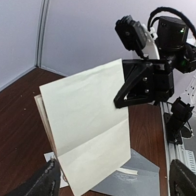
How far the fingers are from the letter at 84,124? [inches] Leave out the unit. 3.9
